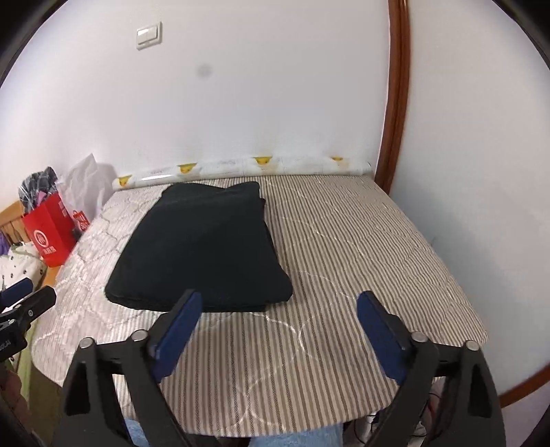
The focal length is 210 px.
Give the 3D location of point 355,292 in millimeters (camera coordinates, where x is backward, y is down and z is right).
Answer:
(-325, 94, 135)

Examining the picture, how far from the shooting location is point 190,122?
0.593 meters

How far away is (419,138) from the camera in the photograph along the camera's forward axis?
20.73 inches

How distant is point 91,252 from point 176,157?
17.09 inches

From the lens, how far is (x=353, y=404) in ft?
0.622

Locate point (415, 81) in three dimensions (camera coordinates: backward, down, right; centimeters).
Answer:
(-44.9, -52.0, 47.9)

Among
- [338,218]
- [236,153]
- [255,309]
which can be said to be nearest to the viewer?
[255,309]

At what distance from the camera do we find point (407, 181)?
640 millimetres

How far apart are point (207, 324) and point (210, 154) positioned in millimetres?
575

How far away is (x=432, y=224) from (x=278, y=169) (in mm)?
536

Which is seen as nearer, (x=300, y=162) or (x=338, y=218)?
(x=338, y=218)

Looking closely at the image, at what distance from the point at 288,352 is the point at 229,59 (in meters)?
0.734

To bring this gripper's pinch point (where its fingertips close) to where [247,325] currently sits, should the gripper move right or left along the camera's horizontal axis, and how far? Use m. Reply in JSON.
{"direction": "left", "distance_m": 0.038}

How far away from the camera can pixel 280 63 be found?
19.47 inches

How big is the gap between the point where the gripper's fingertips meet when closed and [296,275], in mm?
227

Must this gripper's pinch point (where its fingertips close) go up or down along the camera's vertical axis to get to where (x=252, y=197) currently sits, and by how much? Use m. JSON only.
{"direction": "up", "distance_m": 0.118}

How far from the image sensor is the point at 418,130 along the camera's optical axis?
1.720 feet

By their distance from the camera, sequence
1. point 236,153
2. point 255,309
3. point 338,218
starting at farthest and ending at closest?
point 236,153, point 338,218, point 255,309

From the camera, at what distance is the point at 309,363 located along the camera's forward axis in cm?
23.5

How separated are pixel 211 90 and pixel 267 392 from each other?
2.461 ft

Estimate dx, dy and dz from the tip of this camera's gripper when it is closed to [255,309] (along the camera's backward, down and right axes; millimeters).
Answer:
(-165, 71, -27)

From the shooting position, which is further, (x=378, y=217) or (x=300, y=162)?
(x=300, y=162)

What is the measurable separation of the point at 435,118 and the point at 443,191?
0.758 feet

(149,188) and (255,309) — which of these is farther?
(149,188)

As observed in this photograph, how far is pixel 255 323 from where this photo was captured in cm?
28.3

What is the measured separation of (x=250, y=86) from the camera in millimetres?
545

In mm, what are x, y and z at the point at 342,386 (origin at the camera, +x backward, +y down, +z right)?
(-210, 193, 87)
